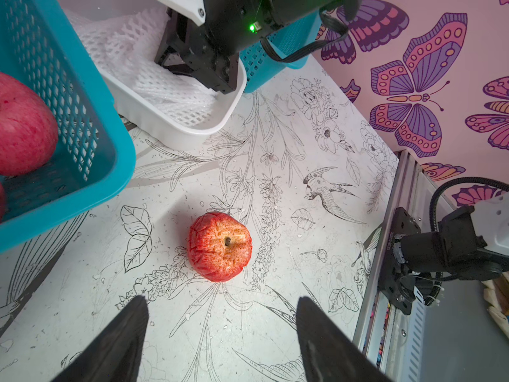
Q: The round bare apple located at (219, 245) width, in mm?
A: about 65 mm
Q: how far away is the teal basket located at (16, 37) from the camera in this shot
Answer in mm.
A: about 207 mm
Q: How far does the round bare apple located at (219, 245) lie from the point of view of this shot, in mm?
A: about 207 mm
